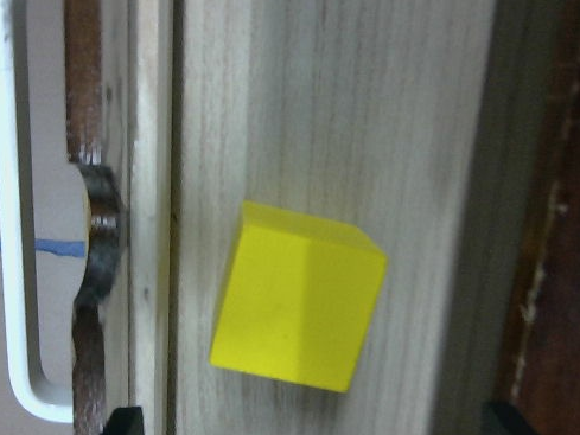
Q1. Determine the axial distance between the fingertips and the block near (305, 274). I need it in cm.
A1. About 2 centimeters.

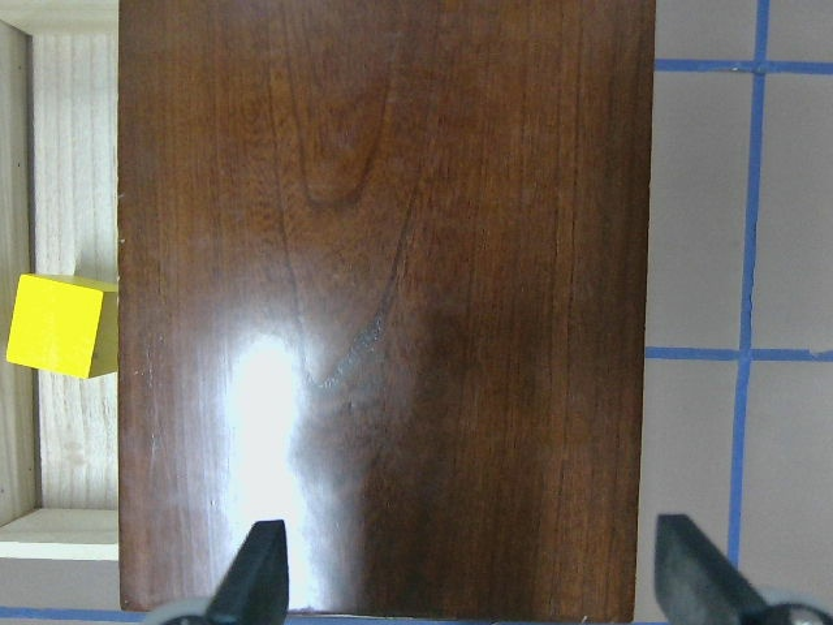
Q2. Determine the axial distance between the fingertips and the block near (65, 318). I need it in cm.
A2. About 17 centimeters.

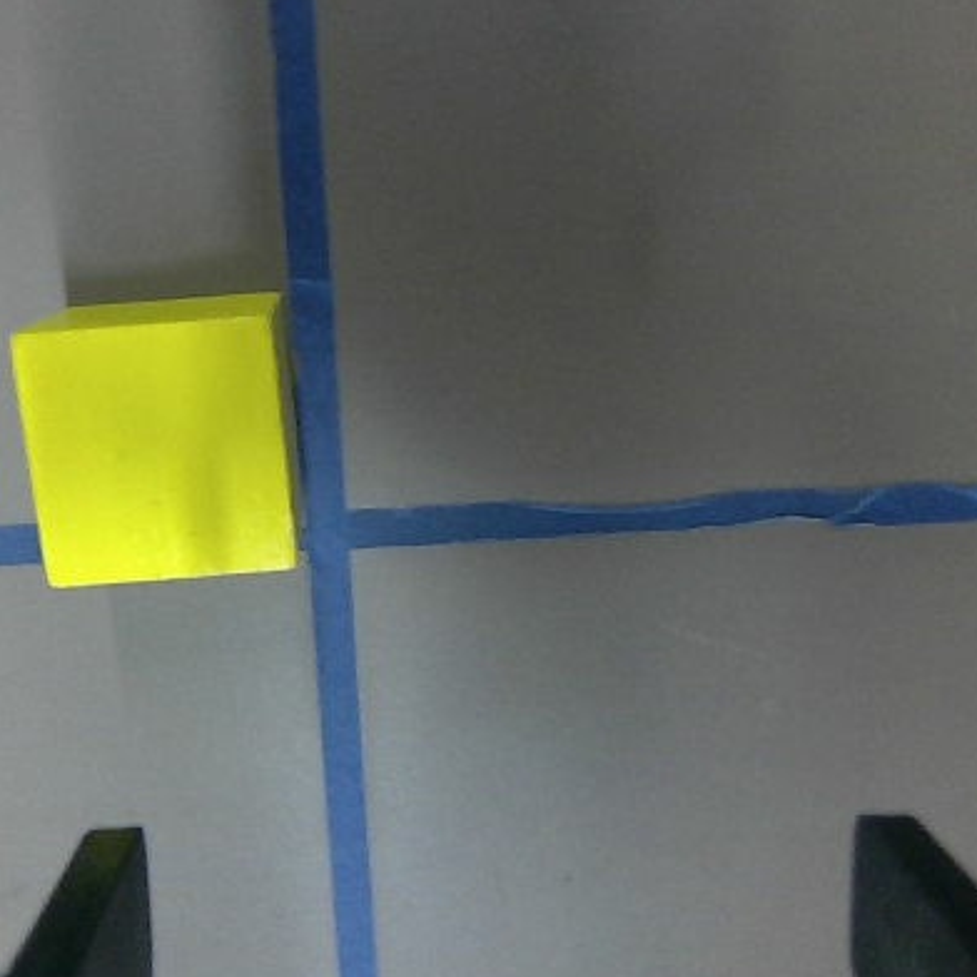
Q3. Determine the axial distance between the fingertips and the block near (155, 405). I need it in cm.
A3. About 7 centimeters.

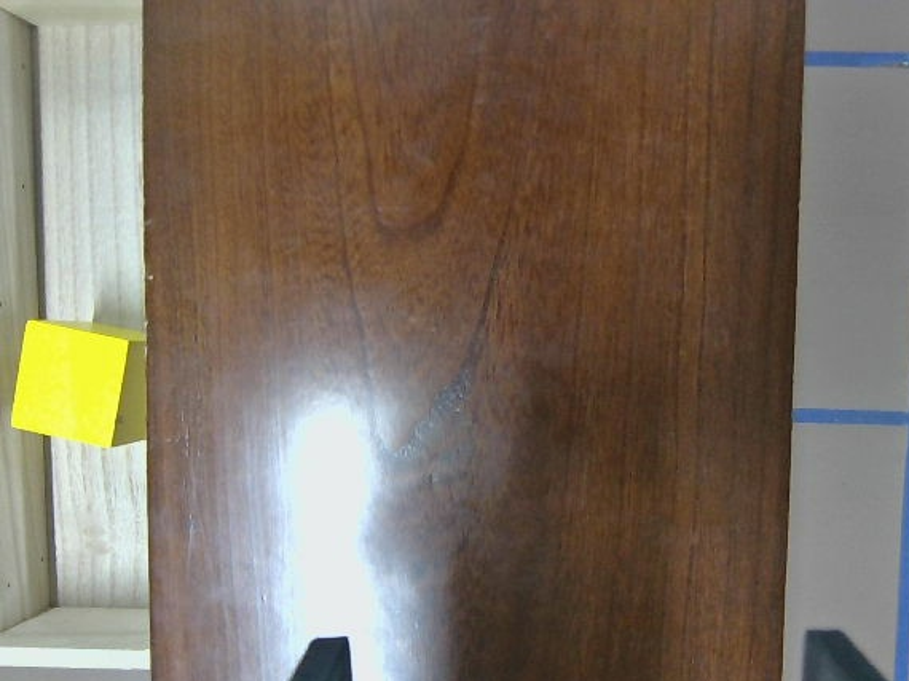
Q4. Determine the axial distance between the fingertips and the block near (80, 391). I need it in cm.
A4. About 18 centimeters.

